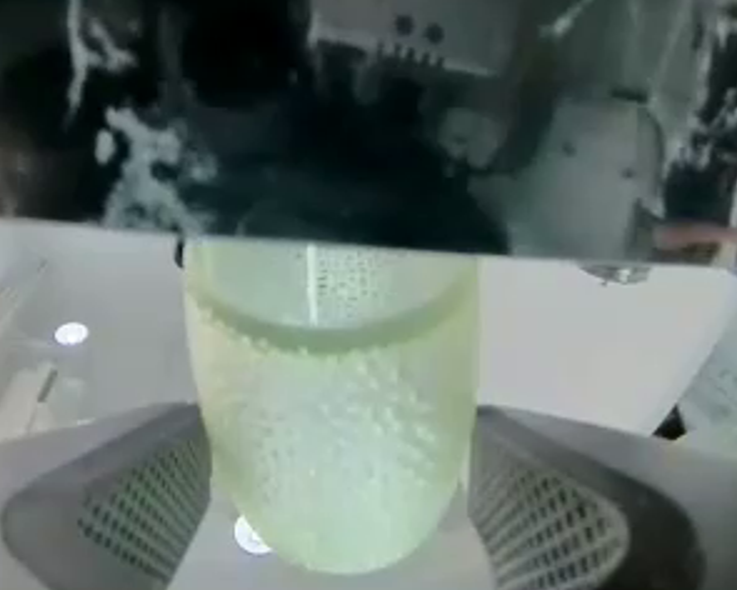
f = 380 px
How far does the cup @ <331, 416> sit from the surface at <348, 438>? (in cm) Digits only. 0.7
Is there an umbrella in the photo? No, there isn't one.
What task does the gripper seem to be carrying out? It seems to be holding or moving a clear, greenish cup.
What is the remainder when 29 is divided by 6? The remainder is 5, because 6 times 4 is 24.
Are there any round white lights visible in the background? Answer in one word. Yes
